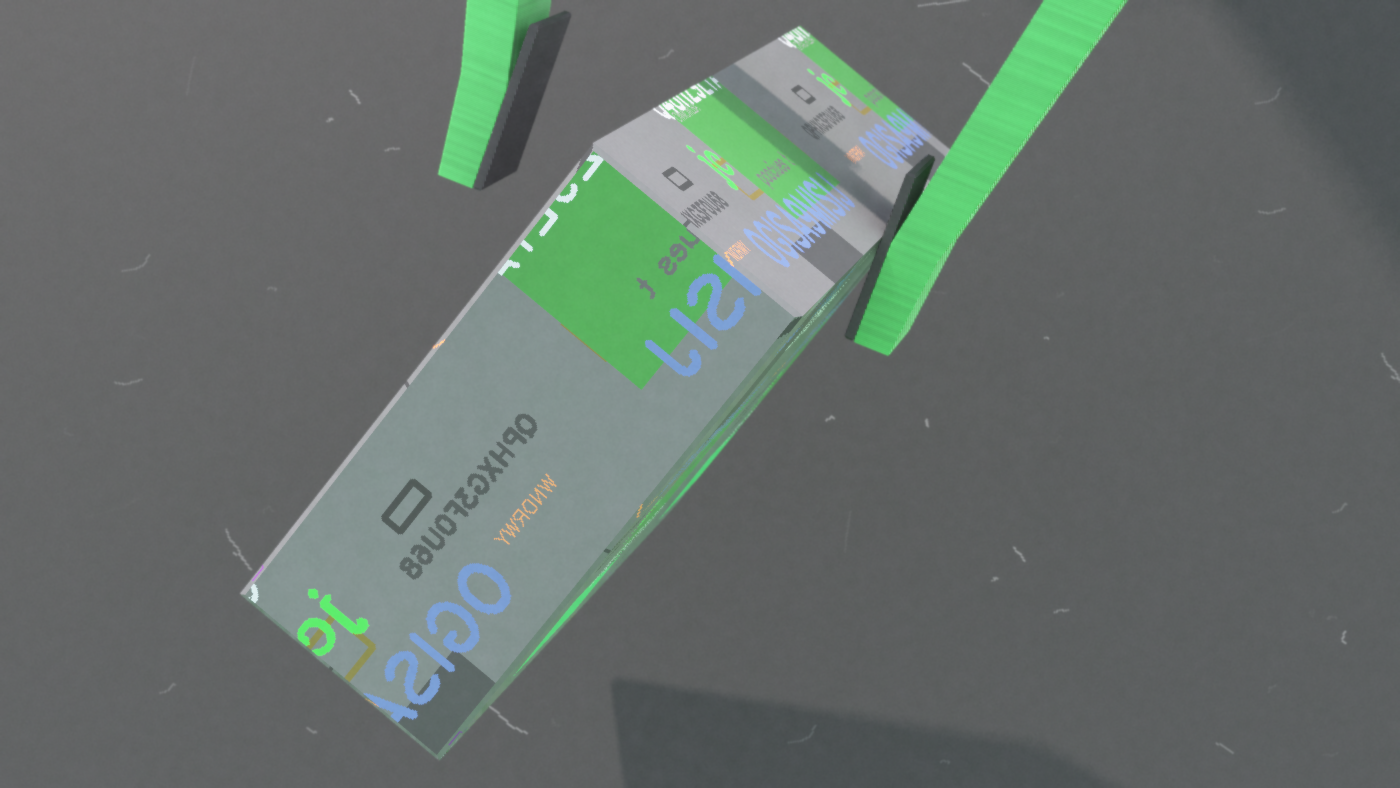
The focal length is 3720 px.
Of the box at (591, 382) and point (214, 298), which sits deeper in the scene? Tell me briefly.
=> Point (214, 298) is the farther one.
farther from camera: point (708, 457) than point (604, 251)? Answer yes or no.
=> yes
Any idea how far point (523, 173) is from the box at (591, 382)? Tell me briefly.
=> About 0.236 m, straight-line.
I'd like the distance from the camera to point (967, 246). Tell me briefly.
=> 0.766 m.
